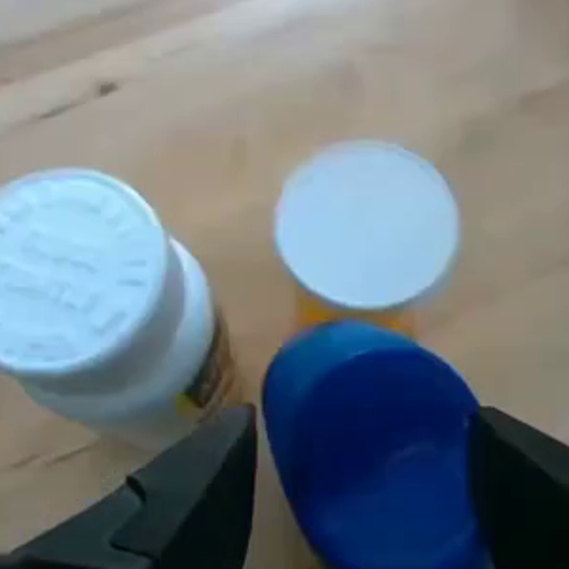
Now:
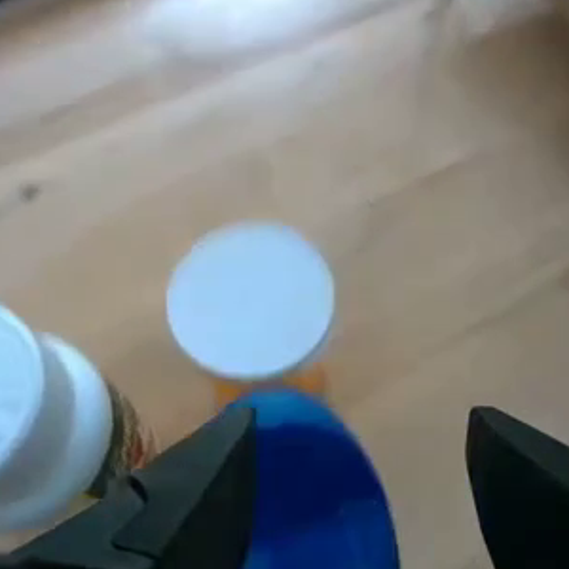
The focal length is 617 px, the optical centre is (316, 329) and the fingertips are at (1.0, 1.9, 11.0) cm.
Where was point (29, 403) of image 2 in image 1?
[152, 282]
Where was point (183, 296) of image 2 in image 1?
[295, 214]
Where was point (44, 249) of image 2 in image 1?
[121, 149]
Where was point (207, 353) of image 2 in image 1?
[316, 278]
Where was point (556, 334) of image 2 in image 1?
out of view
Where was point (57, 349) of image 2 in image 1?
[171, 239]
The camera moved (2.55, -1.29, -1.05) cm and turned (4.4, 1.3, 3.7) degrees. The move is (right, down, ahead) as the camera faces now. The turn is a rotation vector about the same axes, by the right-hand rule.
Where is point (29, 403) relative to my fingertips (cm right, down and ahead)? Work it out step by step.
In image 1: (152, 282)
Lens distortion: small
Without the rotation = (152, 282) rotated by (-4.4, -1.3, -3.7) degrees = (136, 340)
Shift in x = 136 - 29 = 107 px
Pixels from centre = 136 - 316 = -180 px
Depth = (focal length * move right - pixels from centre * move ahead) / shift = (617 * 2.55 - (-180) * (-1.05)) / 107 = (1573.35 - 189) / 107 = 1384.35 / 107 = 12.9 cm
Right of the camera = (x - centre x) * depth / focal length = (29 - 316) * 12.9 / 617 = -6.0 cm
Down from the camera = (y - centre y) * depth / focal length = (403 - 329) * 12.9 / 617 = 1.5 cm
From the fingertips = (right, down, depth) - fingertips = (-6.0, 1.5, 12.9) - (1.0, 1.9, 11.0) = (-7.0, -0.4, 1.9) cm
Would the fingertips close on that exact spot? no
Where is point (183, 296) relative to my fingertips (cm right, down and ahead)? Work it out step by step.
In image 1: (295, 214)
Lens distortion: small
Without the rotation = (295, 214) rotated by (-4.4, -1.3, -3.7) degrees = (275, 264)
Shift in x = 275 - 183 = 92 px
Pixels from centre = 275 - 316 = -41 px
Depth = (focal length * move right - pixels from centre * move ahead) / shift = (617 * 2.55 - (-41) * (-1.05)) / 92 = (1573.35 - 43.05) / 92 = 1530.3 / 92 = 16.6 cm
Right of the camera = (x - centre x) * depth / focal length = (183 - 316) * 16.6 / 617 = -3.6 cm
Down from the camera = (y - centre y) * depth / focal length = (296 - 329) * 16.6 / 617 = -0.9 cm
From the fingertips = (right, down, depth) - fingertips = (-3.6, -0.9, 16.6) - (1.0, 1.9, 11.0) = (-4.6, -2.8, 5.6) cm
Would the fingertips close on that exact spot? no
